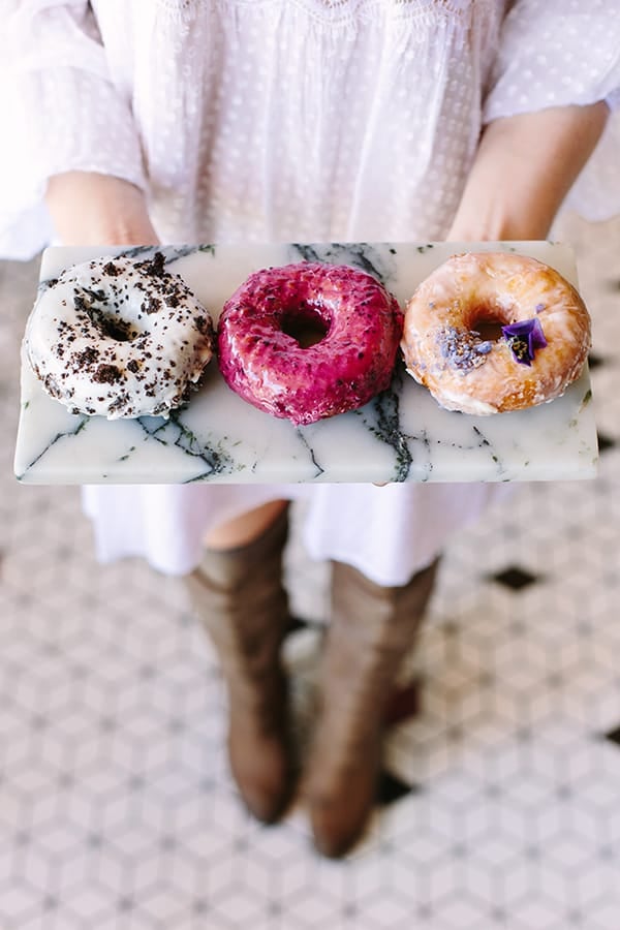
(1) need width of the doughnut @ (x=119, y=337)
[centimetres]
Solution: Around 9.5 cm
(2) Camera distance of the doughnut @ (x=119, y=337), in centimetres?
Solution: Around 77.8 cm
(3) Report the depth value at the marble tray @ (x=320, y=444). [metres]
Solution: Around 0.749 m
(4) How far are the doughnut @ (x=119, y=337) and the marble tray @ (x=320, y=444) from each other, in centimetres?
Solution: Around 12.6 cm
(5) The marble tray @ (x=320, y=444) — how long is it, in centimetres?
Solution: Around 29.4 cm
